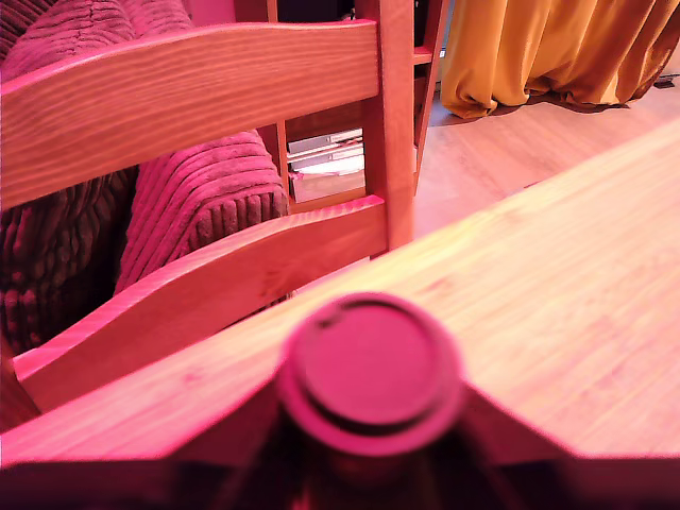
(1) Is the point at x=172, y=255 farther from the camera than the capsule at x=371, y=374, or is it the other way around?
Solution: the point at x=172, y=255
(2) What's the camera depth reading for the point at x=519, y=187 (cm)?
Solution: about 138.2cm
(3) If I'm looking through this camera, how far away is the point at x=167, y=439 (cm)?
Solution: about 12.0cm
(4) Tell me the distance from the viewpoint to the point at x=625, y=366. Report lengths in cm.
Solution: about 14.1cm
